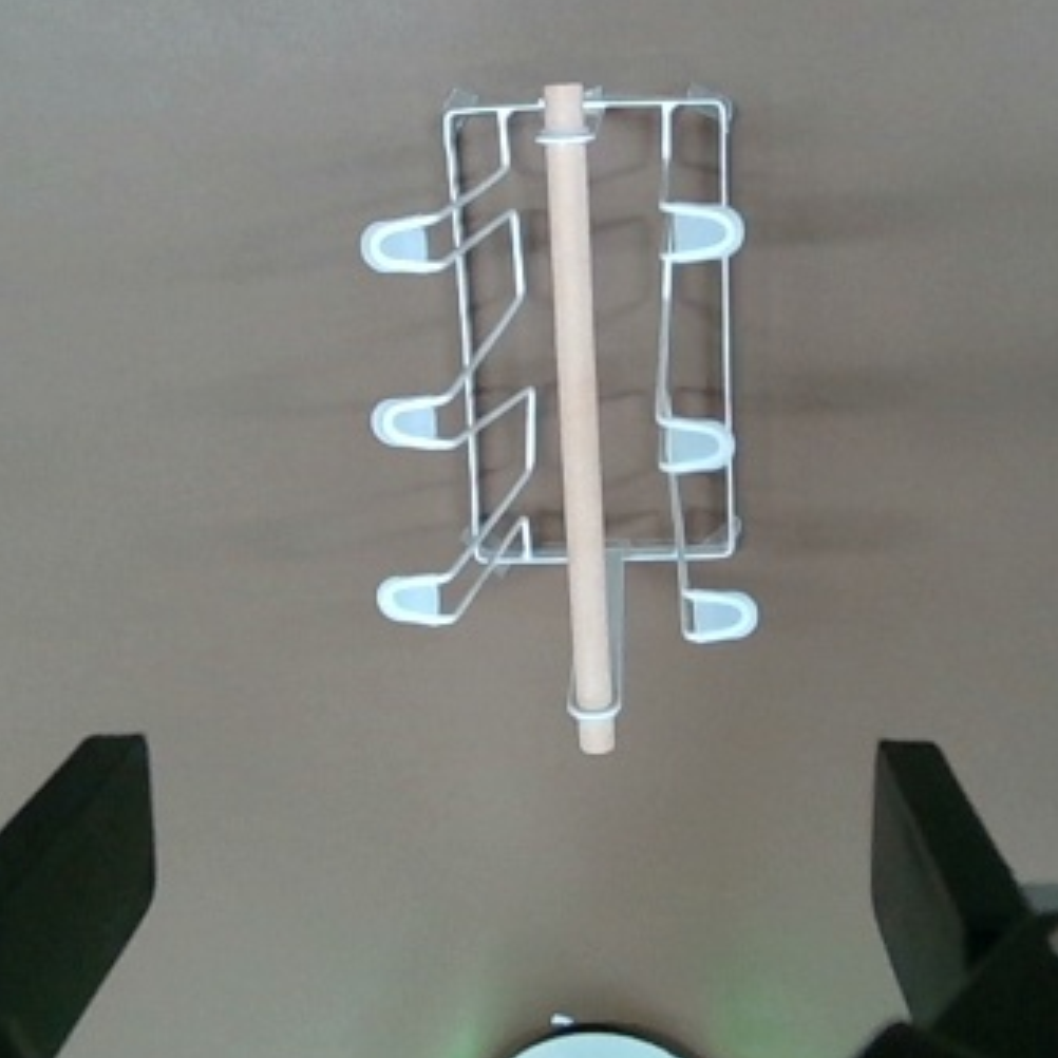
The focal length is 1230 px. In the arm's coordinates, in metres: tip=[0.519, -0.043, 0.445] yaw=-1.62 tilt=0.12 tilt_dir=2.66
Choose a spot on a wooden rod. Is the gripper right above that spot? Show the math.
Wooden rod: at (568, 207)
Going straight down, the gripper lands at: (598, 373)
Offset right in the image ≈ -0.009 m
Offset up in the image ≈ 0.059 m
Image right, in the arm's axes = (cos(yaw), sin(yaw)) = (cos(-1.62), sin(-1.62)) = (-0.049, -0.999)
Image up, in the arm's axes = (-sin(yaw), cos(yaw)) = (0.999, -0.049)
Move = offset right × image right + offset up × image up = -0.009 × (-0.049, -0.999) + 0.059 × (0.999, -0.049) = (0.059, 0.006) m
Target = tip + move = (0.519, -0.043) + (0.059, 0.006) = (0.578, -0.037) m
Distance to move = √(0.059² + 0.006²) = 0.059 m
Lined up (within 0.02 m)? 0.059 ≥ 0.02, so no
